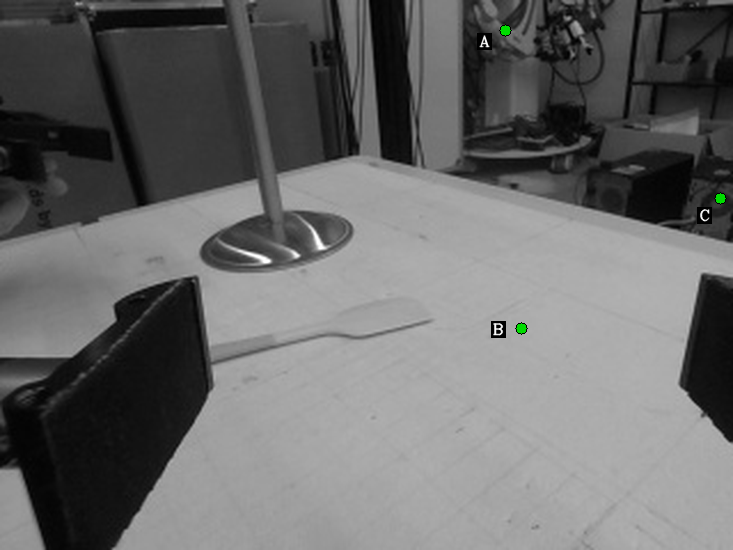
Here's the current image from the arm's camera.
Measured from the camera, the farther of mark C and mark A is mark A.
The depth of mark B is 31 cm.
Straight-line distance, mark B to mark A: 298 cm.
